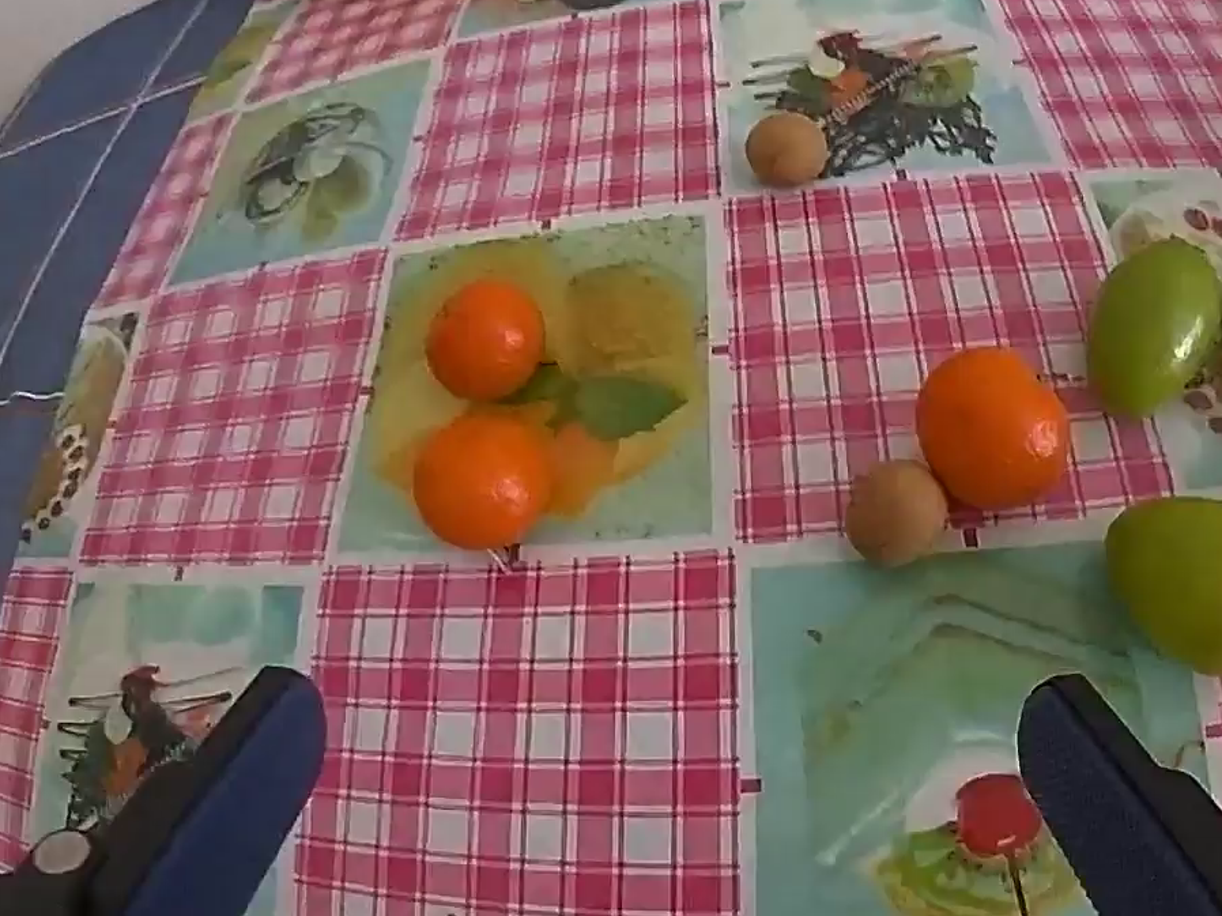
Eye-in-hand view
Q: If you measured straight from the small brown fruit at x=896, y=505 to the green mango at x=1206, y=579 with a ruler, what would you get?
A: 7.6 cm
Q: How wide is the small brown fruit at x=896, y=505, so I know how far to open the claw?
A: 2.5 cm
Q: What is the depth value of the green mango at x=1206, y=579?
A: 15.6 cm
Q: From this vantage point, how far off is the small brown fruit at x=896, y=505?
A: 18.8 cm
